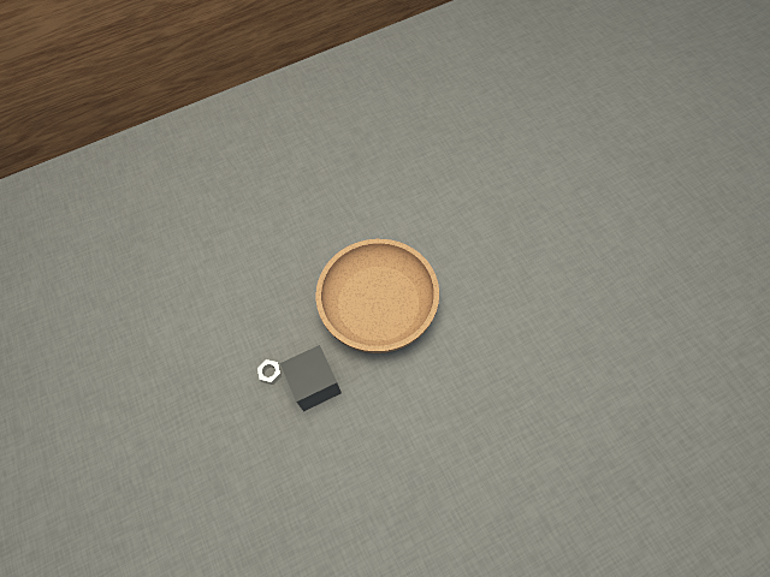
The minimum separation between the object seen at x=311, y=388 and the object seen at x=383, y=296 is 1.3 cm.
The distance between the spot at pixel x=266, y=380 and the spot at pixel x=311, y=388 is 4.6 cm.
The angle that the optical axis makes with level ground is 65°.
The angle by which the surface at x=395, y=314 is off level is 0°.
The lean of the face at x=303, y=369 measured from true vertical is 90°.
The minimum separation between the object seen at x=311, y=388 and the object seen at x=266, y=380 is 0.5 cm.
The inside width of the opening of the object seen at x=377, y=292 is 8.7 cm.
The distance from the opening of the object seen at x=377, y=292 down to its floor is 2.0 cm.
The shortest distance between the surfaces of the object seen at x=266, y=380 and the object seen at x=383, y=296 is 4.6 cm.
